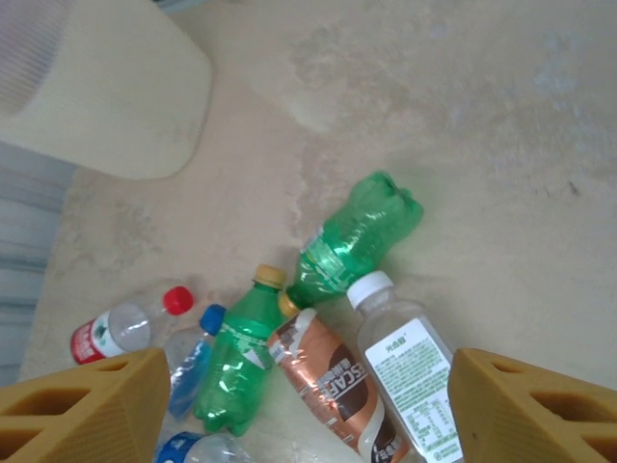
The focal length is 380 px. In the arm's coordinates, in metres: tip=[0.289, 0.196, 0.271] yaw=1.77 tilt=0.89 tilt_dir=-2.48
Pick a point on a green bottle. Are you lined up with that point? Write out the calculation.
Green bottle: pixel (228, 400)
Where the gripper would land, going straight down: (461, 353)
Offset right in the image ~ -0.202 m
Offset up in the image ~ -0.044 m
Image right, in the arm's axes = (cos(yaw), sin(yaw)) = (cos(1.77), sin(1.77)) = (-0.198, 0.980)
Image up, in the arm's axes = (-sin(yaw), cos(yaw)) = (-0.980, -0.198)
Move = offset right * image right + offset up * image up = -0.202 * (-0.198, 0.980) + (-0.044) * (-0.980, -0.198) = (0.083, -0.189) m
Goal = tip + move = (0.289, 0.196) + (0.083, -0.189) = (0.372, 0.007) m
Distance to move = sqrt(0.083**2 + (-0.189)**2) = 0.206 m
Lined up (within 0.02 m)? 0.206 >= 0.02, so no
